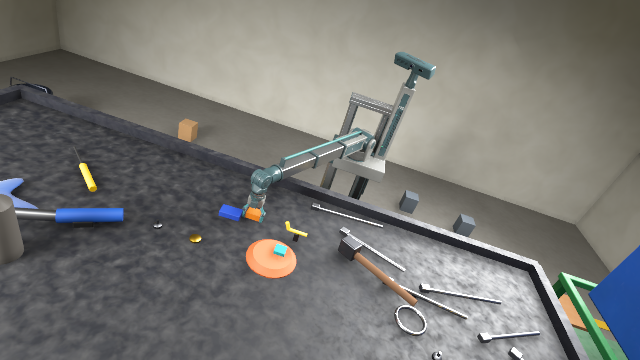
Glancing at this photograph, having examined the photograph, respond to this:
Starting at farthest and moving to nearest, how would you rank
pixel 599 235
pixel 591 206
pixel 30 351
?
pixel 591 206
pixel 599 235
pixel 30 351

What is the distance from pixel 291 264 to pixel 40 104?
173.0 cm

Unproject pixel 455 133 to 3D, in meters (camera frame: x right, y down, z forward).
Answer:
(1.661, -0.570, 4.299)

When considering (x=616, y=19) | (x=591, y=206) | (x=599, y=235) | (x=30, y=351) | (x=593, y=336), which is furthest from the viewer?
(x=591, y=206)

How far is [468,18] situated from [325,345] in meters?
3.659

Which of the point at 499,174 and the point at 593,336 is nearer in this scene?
the point at 593,336

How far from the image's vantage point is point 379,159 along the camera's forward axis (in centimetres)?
246.2

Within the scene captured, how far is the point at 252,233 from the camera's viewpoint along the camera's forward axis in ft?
5.298

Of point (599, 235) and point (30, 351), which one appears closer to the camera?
point (30, 351)

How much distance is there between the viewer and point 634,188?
3.941 m

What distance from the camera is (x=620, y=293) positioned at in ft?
5.670

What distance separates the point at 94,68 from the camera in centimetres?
445.9

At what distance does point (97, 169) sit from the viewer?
1677 mm

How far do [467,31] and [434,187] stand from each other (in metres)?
1.799

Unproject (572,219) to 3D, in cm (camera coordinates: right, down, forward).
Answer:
(330.7, 51.7, 459.4)

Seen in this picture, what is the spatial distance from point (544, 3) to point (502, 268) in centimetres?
299.8

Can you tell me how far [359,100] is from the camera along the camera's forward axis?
91.95 inches

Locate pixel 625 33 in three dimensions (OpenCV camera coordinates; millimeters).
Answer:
(3046, -1461, 3498)

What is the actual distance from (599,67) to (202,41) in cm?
443.9

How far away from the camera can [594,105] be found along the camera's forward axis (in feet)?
12.704

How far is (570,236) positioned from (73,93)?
6016mm

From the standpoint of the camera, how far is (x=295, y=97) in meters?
4.428

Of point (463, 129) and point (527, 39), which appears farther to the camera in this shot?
point (463, 129)
